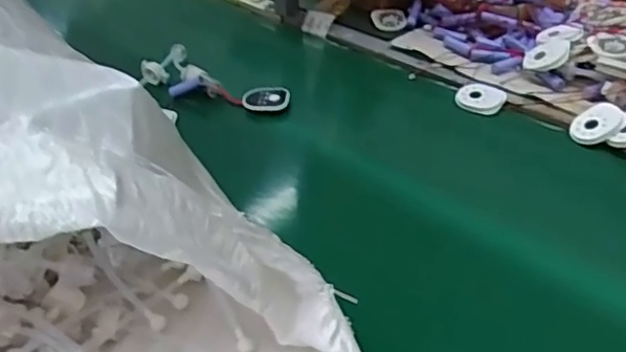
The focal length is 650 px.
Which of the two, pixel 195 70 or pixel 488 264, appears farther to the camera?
pixel 195 70

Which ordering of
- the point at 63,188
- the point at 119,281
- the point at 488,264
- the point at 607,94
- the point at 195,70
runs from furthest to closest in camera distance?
the point at 195,70
the point at 607,94
the point at 488,264
the point at 119,281
the point at 63,188

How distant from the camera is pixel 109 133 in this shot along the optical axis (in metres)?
0.41

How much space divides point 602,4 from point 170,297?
756 mm

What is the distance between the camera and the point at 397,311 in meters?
0.58

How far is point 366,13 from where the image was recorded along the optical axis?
3.399 ft

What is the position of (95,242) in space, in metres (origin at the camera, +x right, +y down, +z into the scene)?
(-0.167, 0.051, 0.502)

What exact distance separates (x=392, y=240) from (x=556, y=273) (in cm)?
16.0

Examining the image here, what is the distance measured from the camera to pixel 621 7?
90.5 centimetres

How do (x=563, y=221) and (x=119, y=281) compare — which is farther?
(x=563, y=221)

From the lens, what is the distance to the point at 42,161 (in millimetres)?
340

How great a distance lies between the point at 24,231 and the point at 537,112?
2.075ft

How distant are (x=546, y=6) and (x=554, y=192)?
37.7 centimetres

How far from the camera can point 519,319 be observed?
0.60 meters

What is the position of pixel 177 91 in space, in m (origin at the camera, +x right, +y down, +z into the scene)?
(-0.183, -0.114, 0.881)

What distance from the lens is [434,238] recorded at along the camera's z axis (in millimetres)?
612

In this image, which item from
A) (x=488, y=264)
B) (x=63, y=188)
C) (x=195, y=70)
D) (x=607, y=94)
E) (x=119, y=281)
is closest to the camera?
(x=63, y=188)

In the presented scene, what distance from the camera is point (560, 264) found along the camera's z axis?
0.61 metres

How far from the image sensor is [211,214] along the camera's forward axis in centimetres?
41.4

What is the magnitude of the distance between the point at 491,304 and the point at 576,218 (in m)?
0.13

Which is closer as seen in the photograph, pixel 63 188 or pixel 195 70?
pixel 63 188

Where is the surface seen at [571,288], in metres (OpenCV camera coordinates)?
(0.240, 0.105, 0.607)

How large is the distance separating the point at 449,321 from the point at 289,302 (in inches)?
7.63
